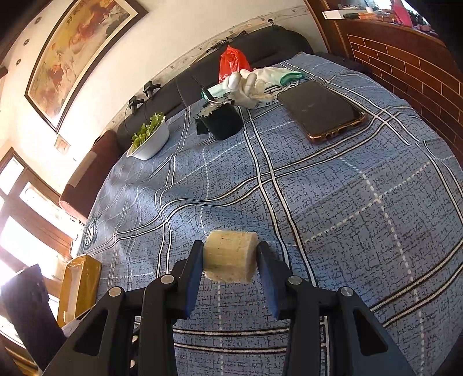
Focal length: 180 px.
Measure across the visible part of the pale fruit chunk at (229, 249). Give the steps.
True size ≈ 3.6 cm
Opposite edges: (228, 282), (231, 230)
Apparent size = √((231 - 228)² + (282 - 230)²) = 52 px
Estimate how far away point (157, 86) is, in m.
1.26
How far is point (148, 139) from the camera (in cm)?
38.0
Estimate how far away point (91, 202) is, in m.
1.20
